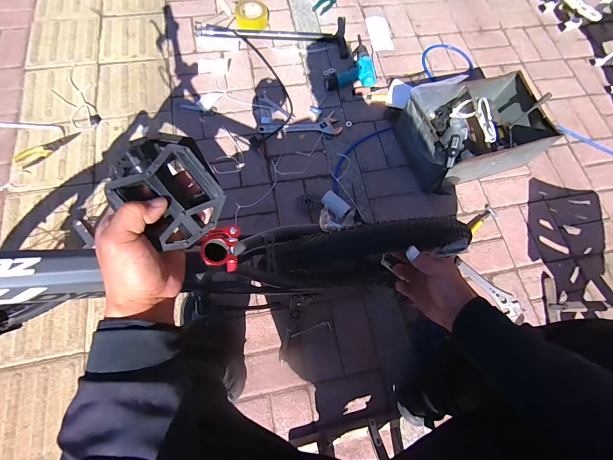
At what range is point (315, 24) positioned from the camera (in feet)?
3.928

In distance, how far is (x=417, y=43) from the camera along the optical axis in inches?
47.43

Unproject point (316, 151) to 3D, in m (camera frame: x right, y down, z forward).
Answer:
(0.035, -0.266, 1.013)

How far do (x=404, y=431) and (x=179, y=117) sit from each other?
1141 millimetres

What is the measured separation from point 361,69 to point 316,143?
339 mm

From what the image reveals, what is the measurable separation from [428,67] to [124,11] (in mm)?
1185

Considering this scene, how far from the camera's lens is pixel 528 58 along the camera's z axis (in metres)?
1.212

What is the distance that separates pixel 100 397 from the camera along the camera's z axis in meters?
0.238

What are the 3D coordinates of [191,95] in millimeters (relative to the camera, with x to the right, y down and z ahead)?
(-400, -469, 1043)

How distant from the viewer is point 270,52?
3.714 ft

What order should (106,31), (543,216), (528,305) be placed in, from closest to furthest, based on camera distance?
(528,305)
(543,216)
(106,31)

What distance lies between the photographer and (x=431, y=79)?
1153mm

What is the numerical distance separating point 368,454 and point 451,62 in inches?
53.26

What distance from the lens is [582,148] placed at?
1.078 metres

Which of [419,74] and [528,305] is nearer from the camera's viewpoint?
[528,305]

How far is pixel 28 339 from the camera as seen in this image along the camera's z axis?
29.91 inches

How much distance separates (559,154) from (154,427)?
1.388 m

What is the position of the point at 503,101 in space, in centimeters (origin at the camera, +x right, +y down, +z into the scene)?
(68.2, -44.7, 103.9)

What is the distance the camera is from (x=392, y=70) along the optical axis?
115.6 centimetres

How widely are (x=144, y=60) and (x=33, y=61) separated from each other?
1.172 feet

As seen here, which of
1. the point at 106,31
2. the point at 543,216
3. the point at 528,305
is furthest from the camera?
the point at 106,31

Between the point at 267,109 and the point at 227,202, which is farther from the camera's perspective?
the point at 267,109

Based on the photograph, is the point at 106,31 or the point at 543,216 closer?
the point at 543,216
